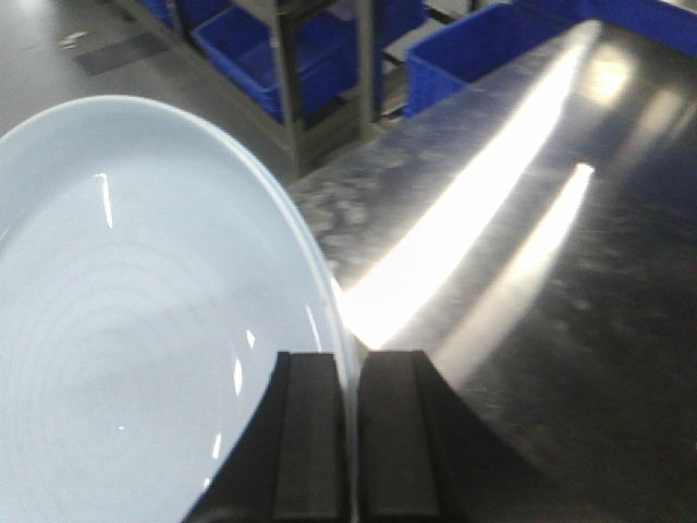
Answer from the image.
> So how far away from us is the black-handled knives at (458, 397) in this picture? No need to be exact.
I can't tell, because I don't see any black-handled knives.
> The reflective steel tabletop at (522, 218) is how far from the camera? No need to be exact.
44 centimeters from the camera.
